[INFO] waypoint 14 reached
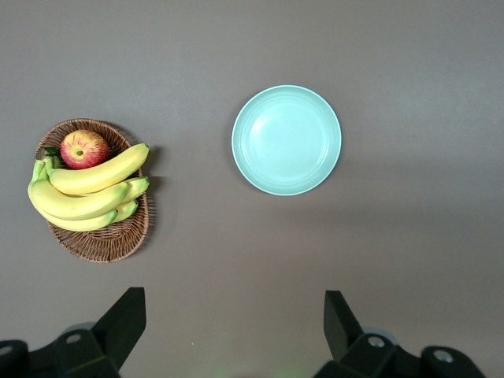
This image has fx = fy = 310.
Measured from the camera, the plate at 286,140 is 22 inches away.
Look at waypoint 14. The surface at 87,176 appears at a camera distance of 20 inches.
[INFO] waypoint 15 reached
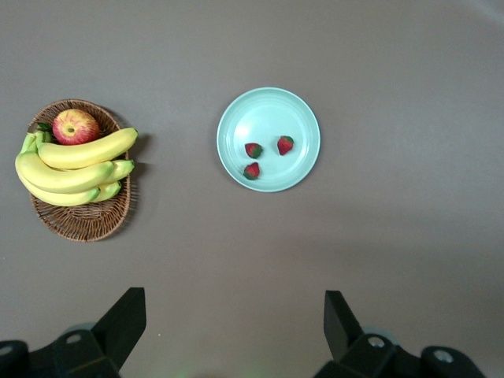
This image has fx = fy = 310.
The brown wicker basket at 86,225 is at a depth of 25 inches.
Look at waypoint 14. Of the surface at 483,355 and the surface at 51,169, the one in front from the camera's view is the surface at 51,169.
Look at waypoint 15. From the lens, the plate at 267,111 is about 23 inches away.
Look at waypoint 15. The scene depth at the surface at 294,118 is 23 inches.
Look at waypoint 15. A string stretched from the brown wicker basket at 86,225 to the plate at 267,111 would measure 17 inches.
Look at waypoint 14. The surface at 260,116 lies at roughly 22 inches from the camera.
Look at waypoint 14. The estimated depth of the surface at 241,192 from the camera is 24 inches.
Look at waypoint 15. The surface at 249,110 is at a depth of 23 inches.
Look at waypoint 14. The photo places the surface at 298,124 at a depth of 22 inches.
